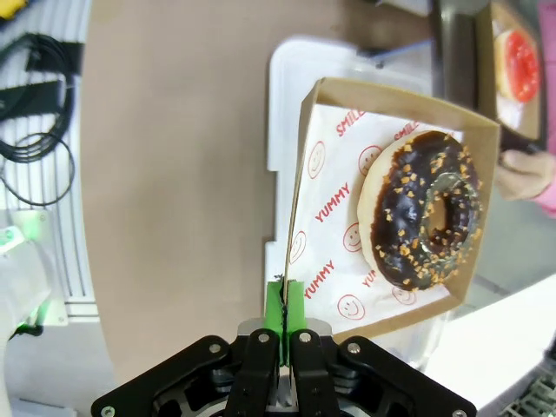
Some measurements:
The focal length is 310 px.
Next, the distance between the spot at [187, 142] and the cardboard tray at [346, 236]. 11.6 inches
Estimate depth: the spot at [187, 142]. 15.4 inches
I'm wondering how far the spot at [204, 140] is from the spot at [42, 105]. 13.0 inches
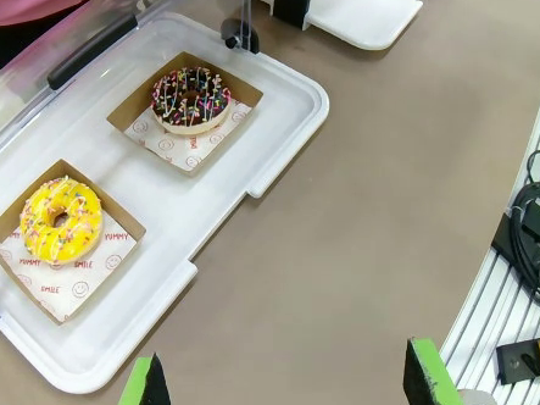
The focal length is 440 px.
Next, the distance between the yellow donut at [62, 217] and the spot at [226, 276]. 7.3 inches
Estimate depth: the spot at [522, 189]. 27.6 inches
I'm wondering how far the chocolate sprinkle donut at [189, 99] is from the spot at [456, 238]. 13.9 inches
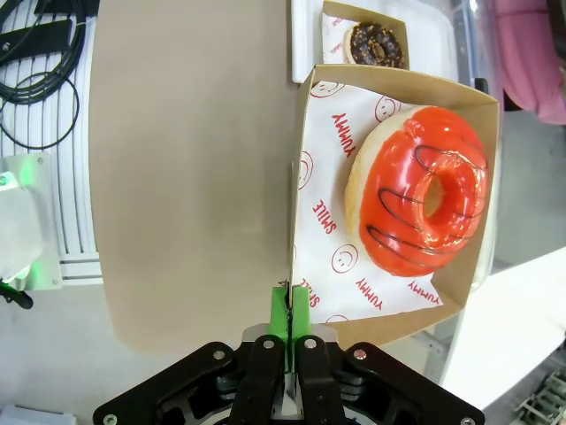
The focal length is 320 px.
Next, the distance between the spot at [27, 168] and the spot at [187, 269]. 13.1 inches
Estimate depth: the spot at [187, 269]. 15.8 inches
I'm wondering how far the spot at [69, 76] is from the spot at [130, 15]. 7.6 inches
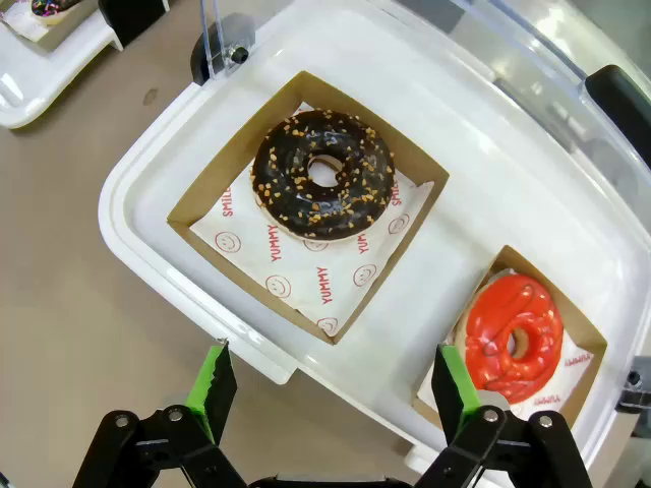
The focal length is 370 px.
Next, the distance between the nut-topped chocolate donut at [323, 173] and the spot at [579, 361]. 10.7 inches
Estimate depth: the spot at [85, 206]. 9.4 inches
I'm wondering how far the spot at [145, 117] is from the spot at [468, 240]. 10.7 inches
